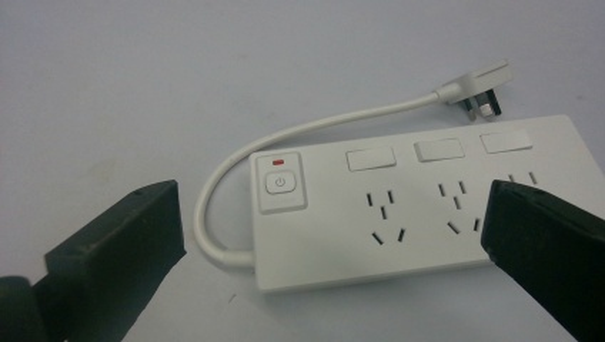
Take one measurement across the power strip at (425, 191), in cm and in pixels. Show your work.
True size ≈ 8.3 cm
Endpoints: (418, 133), (435, 268)
Size in pixels = sqrt((435 - 418)^2 + (268 - 133)^2) = 136 px
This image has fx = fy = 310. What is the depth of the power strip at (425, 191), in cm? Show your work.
Depth = focal length * true size / size in pixels = 310 * 8.3 / 136 = 18.9 cm
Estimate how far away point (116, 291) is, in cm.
6.5
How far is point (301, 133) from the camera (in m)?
0.220
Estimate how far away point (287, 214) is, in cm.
18.2
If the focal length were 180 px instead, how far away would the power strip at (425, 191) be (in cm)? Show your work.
Depth = focal length * true size / size in pixels = 180 * 8.3 / 136 = 11.0 cm
